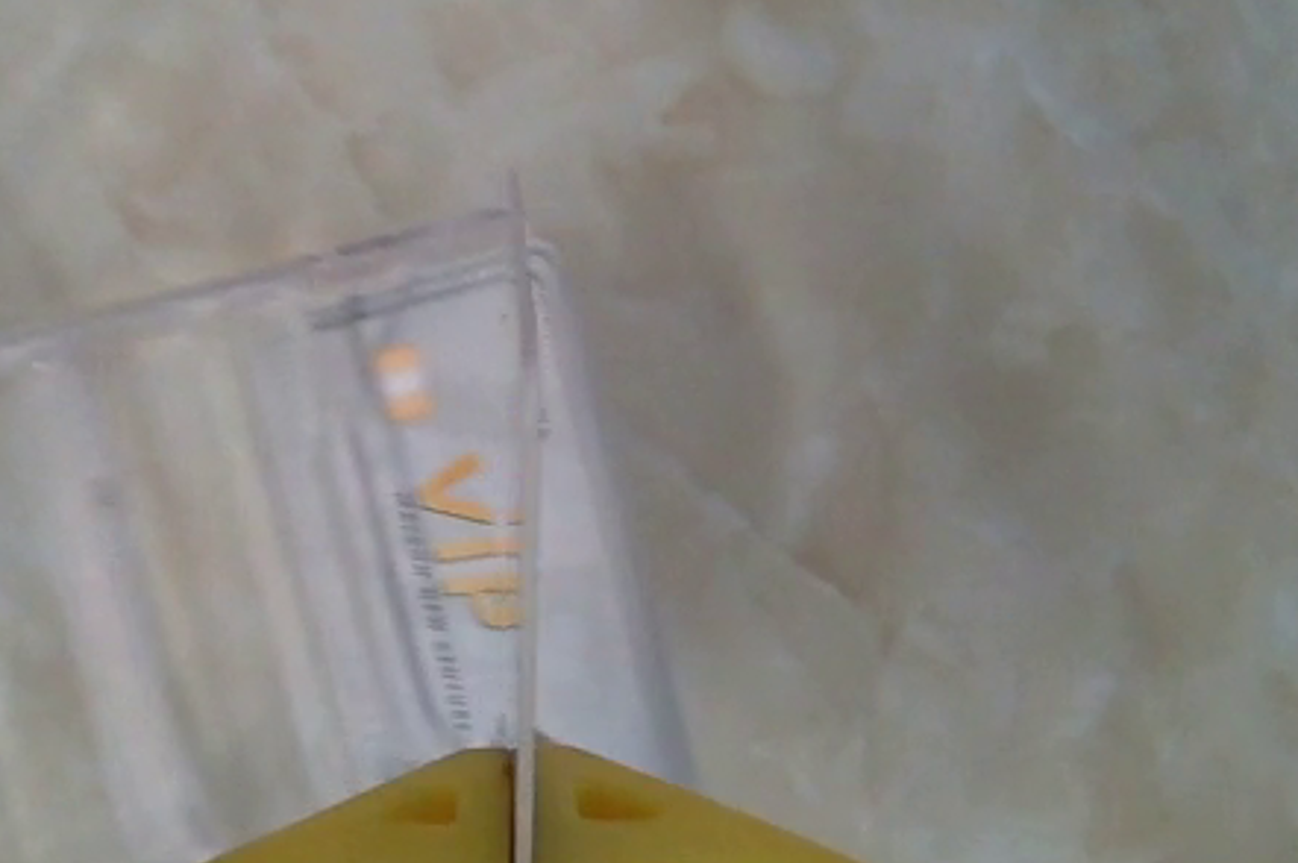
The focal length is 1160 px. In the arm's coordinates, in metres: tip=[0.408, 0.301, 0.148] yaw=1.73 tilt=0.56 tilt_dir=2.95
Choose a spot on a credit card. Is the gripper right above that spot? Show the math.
Credit card: at (518, 541)
Going straight down, the gripper lands at: (384, 639)
Gap right in the picture ≈ 0.017 m
Gap up in the picture ≈ 0.017 m
Picture right, in the arm's axes = (cos(yaw), sin(yaw)) = (cos(1.73), sin(1.73)) = (-0.159, 0.987)
Picture up, in the arm's axes = (-sin(yaw), cos(yaw)) = (-0.987, -0.159)
Move = gap right × picture right + gap up × picture up = 0.017 × (-0.159, 0.987) + 0.017 × (-0.987, -0.159) = (-0.019, 0.014) m
Goal = tip + move = (0.408, 0.301) + (-0.019, 0.014) = (0.389, 0.315) m
Distance to move = √((-0.019)² + 0.014²) = 0.024 m
Lined up (within 0.02 m)? 0.024 ≥ 0.02, so no
